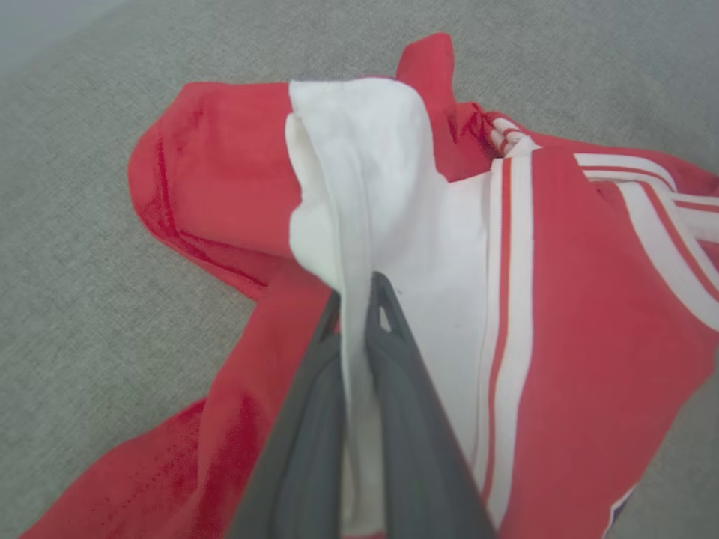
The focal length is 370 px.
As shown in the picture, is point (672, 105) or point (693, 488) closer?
point (693, 488)

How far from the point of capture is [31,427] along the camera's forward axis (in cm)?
14.5

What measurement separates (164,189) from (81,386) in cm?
9.0

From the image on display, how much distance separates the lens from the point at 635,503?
0.495ft

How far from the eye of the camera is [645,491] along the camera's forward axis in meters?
0.153

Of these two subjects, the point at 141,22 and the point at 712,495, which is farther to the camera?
the point at 141,22

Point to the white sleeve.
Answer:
(364,188)

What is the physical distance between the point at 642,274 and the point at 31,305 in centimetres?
25.9

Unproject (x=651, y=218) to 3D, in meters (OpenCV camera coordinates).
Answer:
(0.126, -0.022, 0.149)

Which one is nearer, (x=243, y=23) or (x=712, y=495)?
(x=712, y=495)

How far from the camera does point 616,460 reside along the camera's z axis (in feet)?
0.420

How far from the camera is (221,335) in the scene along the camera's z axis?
15.8cm

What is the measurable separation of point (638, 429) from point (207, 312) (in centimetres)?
17.8

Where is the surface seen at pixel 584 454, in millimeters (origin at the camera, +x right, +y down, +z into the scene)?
(80, 66, 126)

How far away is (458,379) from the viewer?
0.130m

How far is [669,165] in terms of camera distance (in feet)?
0.589

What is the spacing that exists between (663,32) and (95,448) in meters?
0.426

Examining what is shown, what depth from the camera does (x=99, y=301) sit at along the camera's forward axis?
0.163m
